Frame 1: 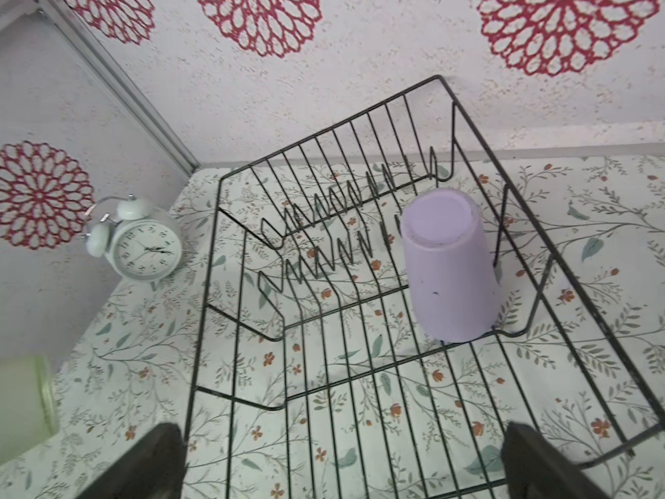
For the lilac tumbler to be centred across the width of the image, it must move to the left.
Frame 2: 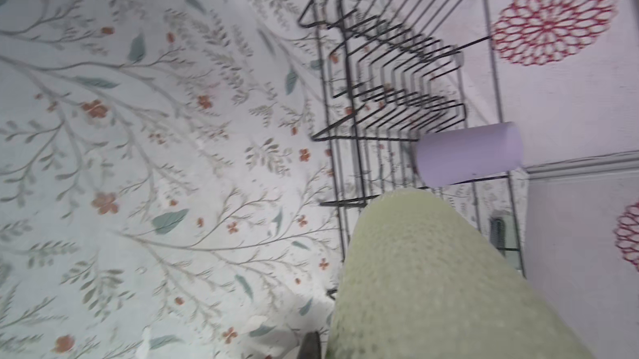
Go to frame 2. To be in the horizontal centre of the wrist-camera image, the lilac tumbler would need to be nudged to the left.
